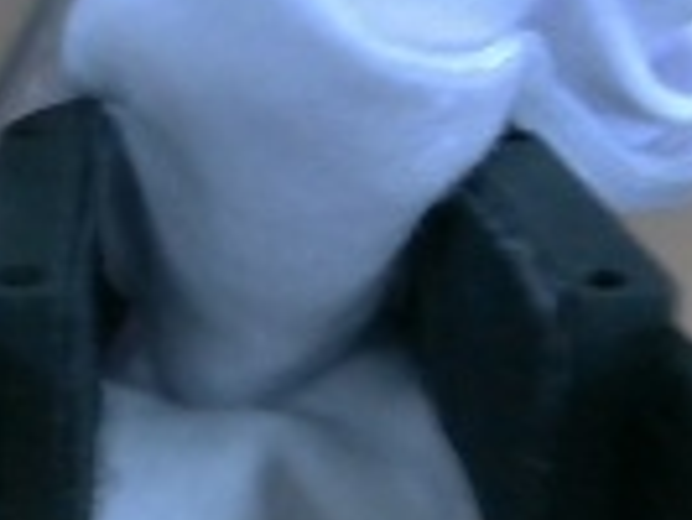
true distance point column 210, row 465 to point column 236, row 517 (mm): 4
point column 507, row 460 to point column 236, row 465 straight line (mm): 19
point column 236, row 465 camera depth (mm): 84
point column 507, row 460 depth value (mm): 82
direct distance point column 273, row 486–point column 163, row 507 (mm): 8
